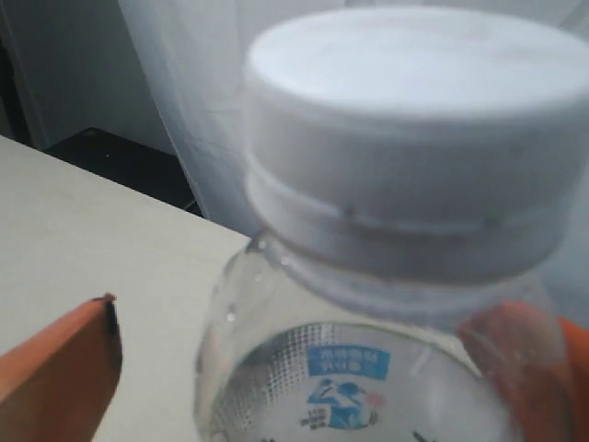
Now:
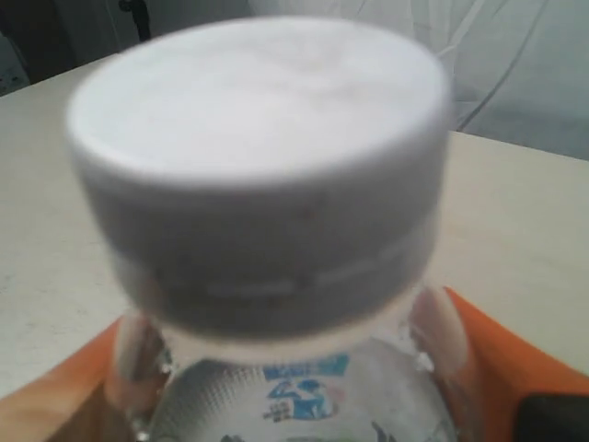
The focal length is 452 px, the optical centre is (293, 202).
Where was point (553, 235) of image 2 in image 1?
out of view
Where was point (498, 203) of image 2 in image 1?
out of view
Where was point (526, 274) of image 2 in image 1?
out of view
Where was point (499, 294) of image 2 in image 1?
out of view
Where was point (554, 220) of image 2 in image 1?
out of view
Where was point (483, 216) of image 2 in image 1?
out of view
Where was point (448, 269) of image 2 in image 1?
out of view
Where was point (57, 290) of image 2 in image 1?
out of view
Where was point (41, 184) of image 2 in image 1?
out of view
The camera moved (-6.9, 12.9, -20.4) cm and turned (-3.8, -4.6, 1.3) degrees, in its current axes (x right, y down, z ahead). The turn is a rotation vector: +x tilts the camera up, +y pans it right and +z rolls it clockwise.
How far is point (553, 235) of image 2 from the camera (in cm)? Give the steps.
Match in image 1: out of view, so can't triangulate
Depth: about 37.3 cm
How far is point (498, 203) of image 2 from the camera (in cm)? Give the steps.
Match in image 1: out of view, so can't triangulate
Depth: about 41.2 cm
